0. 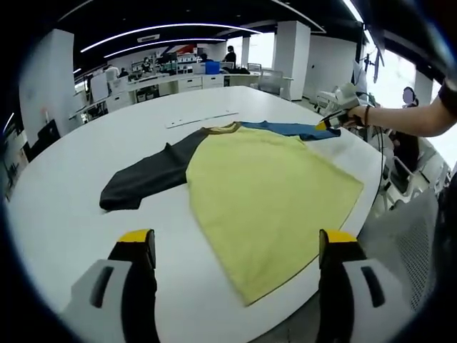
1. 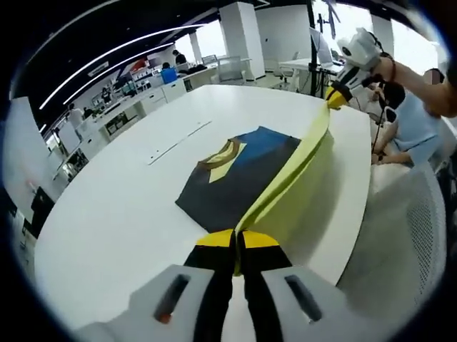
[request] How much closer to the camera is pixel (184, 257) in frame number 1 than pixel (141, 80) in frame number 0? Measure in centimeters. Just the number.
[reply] 306.3
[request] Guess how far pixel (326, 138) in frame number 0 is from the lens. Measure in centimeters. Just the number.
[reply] 46.8
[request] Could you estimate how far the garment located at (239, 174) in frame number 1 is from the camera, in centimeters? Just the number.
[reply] 33.6
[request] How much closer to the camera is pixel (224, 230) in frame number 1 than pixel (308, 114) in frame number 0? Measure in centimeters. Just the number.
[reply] 40.5
